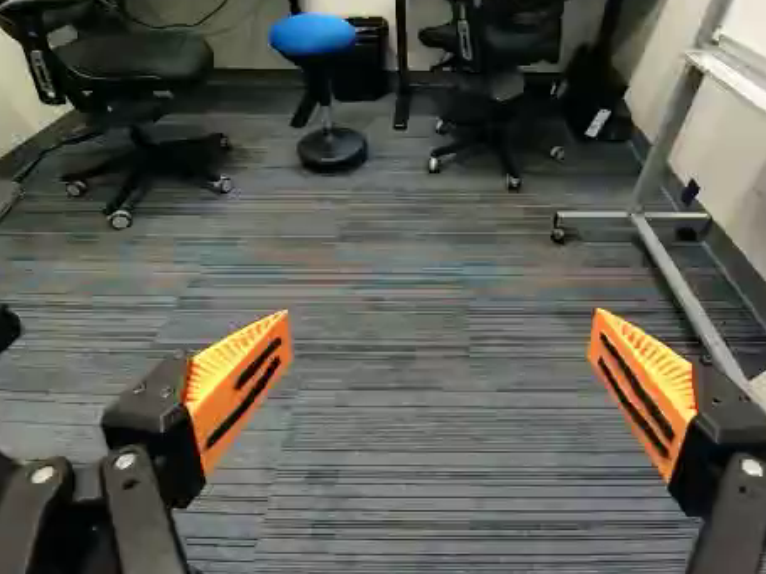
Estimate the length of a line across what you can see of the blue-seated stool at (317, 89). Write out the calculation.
Real size ≈ 62.1 cm
Endpoints: (310, 14), (326, 170)
Size in pixels = sqrt((326 - 310)^2 + (170 - 14)^2) = 157 px
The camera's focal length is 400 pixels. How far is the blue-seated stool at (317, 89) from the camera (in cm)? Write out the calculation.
Depth = focal length * real size / size in pixels = 400 * 62.1 / 157 = 158.2 cm
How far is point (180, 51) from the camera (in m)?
1.460
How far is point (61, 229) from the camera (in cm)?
152.1
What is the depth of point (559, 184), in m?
1.783
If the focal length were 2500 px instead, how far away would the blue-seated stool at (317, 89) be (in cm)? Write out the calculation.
Depth = focal length * real size / size in pixels = 2500 * 62.1 / 157 = 988.9 cm
